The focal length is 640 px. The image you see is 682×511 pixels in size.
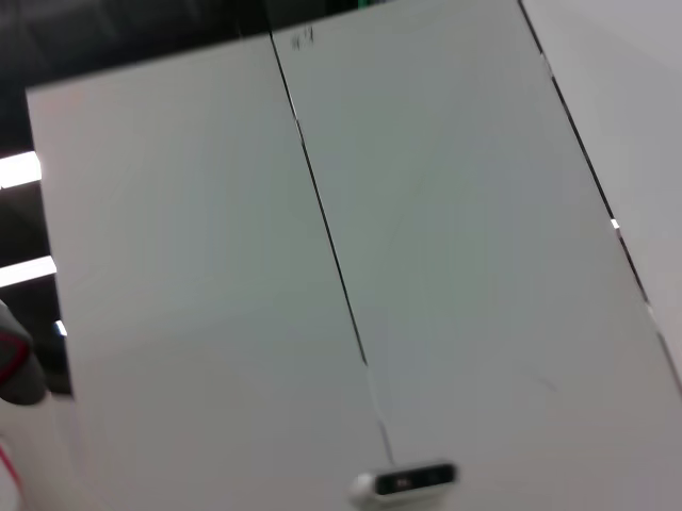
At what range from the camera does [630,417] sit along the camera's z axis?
824 mm

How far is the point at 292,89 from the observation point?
3.182 feet

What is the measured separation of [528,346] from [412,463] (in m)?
0.21

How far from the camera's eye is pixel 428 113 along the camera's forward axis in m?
0.95

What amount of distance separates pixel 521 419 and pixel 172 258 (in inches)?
20.27

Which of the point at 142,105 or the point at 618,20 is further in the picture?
the point at 142,105

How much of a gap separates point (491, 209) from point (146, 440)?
1.822 ft

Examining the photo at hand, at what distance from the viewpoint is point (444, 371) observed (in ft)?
2.78

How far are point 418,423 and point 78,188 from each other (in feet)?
1.90

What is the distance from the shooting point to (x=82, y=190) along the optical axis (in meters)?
0.93

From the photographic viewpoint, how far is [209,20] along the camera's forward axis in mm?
2691

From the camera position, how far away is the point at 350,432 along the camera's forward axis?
830 mm

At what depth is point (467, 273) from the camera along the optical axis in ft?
2.89

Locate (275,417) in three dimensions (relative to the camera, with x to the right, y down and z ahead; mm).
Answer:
(-94, 208, 838)

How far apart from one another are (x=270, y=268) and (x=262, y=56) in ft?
1.10

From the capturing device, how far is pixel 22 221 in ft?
12.90

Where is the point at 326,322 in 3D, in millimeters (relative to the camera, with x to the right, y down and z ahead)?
(-29, 87, 869)

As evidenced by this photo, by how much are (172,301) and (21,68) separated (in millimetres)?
2271

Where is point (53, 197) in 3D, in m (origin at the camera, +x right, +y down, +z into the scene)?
(-0.420, -0.086, 0.931)

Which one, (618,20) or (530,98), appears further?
(530,98)
